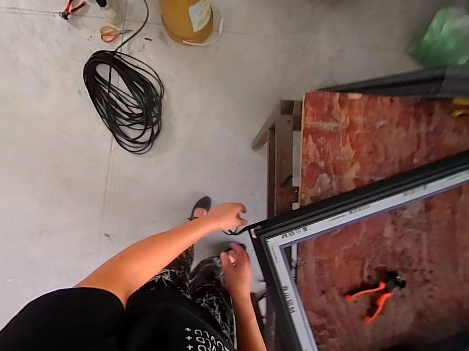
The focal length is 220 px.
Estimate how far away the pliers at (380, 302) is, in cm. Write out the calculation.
Edges: (363, 318), (406, 283)
Actual size across the line of sight ≈ 16.1 cm
Apparent size = √((406 − 363)² + (318 − 283)²) = 55 px
Distance from the camera = focal length × actual size ÷ apparent size = 220 × 16.1 ÷ 55 = 64.4 cm
